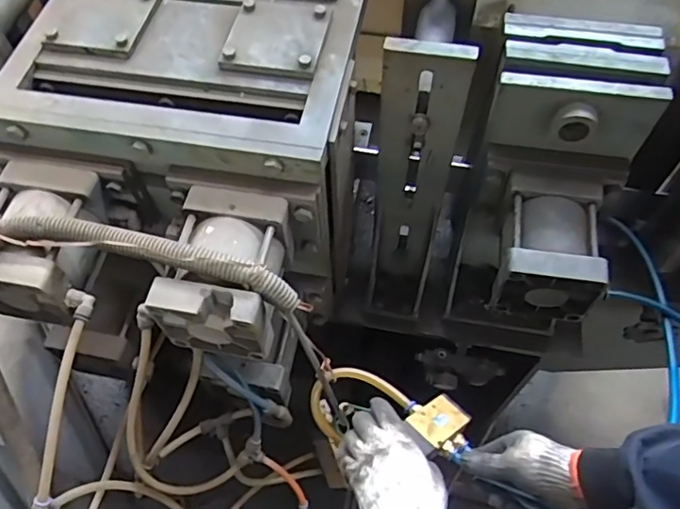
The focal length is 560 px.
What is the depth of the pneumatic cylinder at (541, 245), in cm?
82.3
